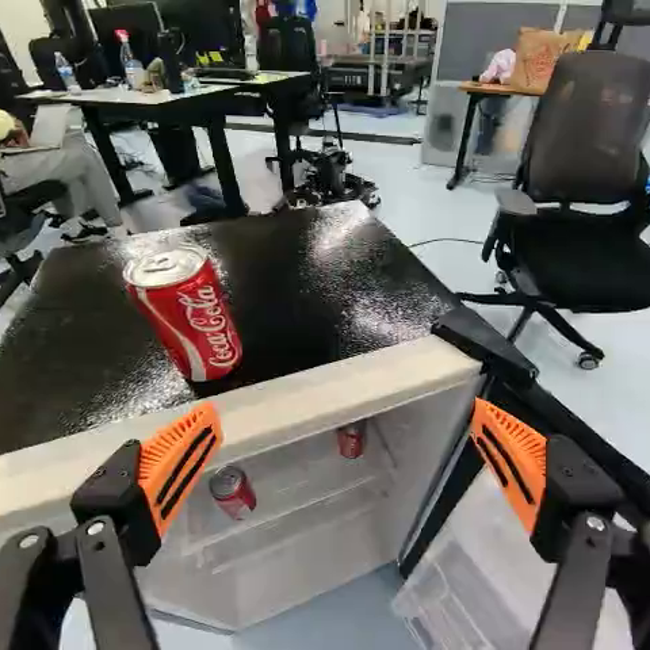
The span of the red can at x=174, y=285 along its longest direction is 103 millimeters.
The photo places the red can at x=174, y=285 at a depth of 206 millimeters.
